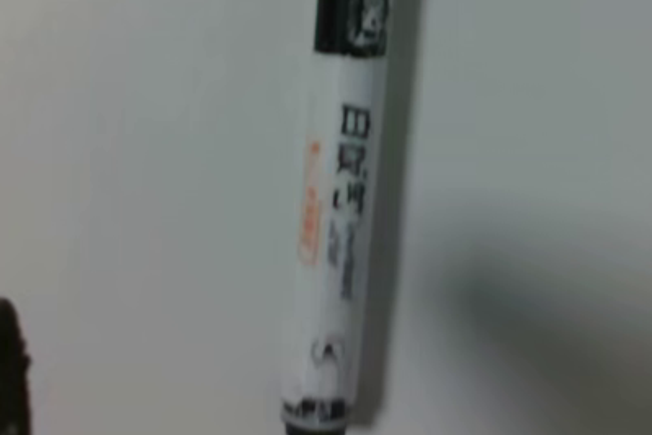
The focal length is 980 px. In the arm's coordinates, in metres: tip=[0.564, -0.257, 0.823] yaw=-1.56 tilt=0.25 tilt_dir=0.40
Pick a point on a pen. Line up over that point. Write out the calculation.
Pen: at (353, 92)
Spot straight below the gripper: (429, 196)
Gap right in the image ≈ -0.014 m
Gap up in the image ≈ 0.023 m
Image right, in the arm's axes = (cos(yaw), sin(yaw)) = (cos(-1.56), sin(-1.56)) = (0.011, -1.000)
Image up, in the arm's axes = (-sin(yaw), cos(yaw)) = (1.000, 0.011)
Move = gap right * image right + gap up * image up = -0.014 * (0.011, -1.000) + 0.023 * (1.000, 0.011) = (0.023, 0.014) m
New position = tip + move = (0.564, -0.257) + (0.023, 0.014) = (0.587, -0.243) m
Length of the move = sqrt(0.023^2 + 0.014^2) = 0.027 m
Lined up before the move (within 0.02 m)? 0.027 >= 0.02, so no
